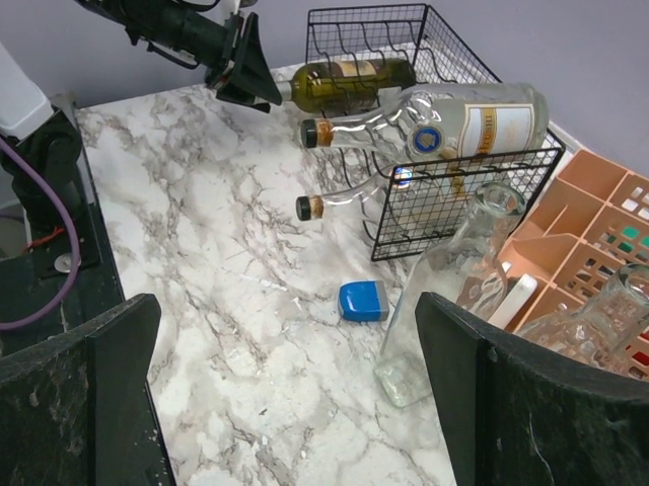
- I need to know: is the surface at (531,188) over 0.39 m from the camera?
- Yes.
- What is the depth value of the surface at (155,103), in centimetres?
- About 72.6 cm.
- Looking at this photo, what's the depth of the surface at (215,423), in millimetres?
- About 407 mm.
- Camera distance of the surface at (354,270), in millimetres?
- About 536 mm.
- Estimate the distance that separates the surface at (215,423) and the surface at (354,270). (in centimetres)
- About 23.3 cm.
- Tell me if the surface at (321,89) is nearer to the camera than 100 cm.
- Yes.
